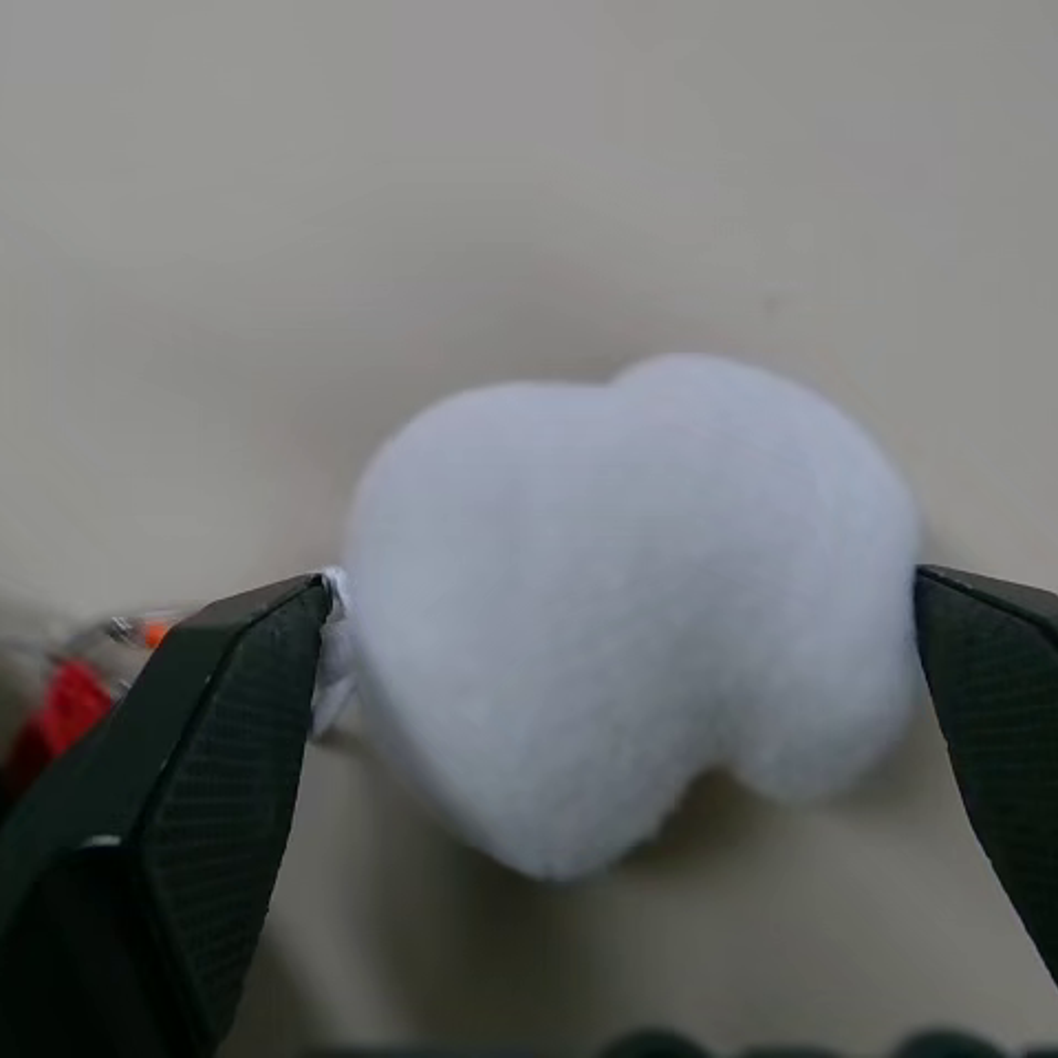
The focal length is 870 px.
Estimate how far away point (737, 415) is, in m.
0.093
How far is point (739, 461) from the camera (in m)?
0.089
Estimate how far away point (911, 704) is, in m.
0.093
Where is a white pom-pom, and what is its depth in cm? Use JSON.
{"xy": [633, 594], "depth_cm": 8.5}
